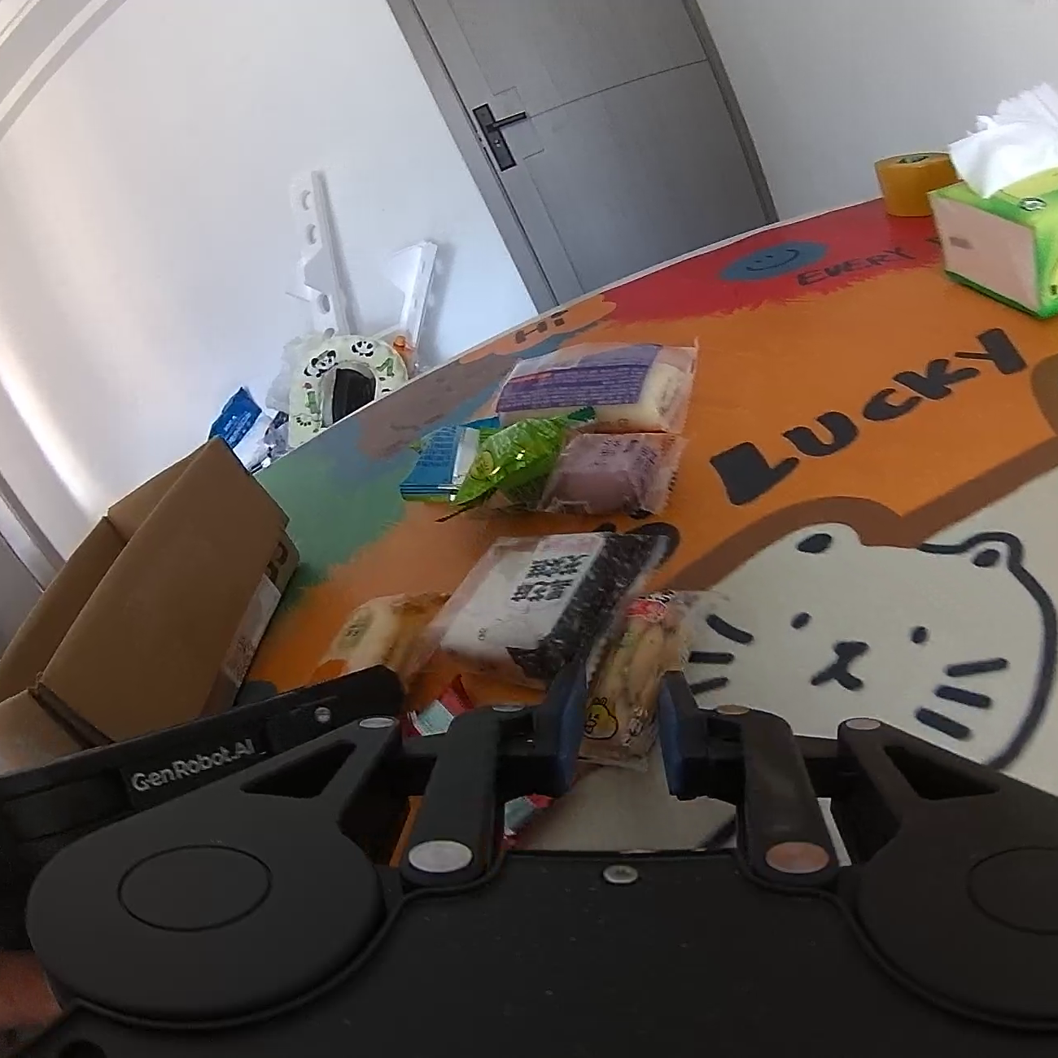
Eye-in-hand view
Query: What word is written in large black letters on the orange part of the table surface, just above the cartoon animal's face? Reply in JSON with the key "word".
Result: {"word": "Lucky"}
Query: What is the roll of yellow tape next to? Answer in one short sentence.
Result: The roll of yellow tape is next to the pack of tissues.
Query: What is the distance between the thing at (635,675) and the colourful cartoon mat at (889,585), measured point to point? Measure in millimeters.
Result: 90
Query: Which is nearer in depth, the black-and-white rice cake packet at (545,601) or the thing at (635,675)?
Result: thing at (635,675)
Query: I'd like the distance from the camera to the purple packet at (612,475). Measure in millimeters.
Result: 243
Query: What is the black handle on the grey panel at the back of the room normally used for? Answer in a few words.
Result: Opening and closing the door
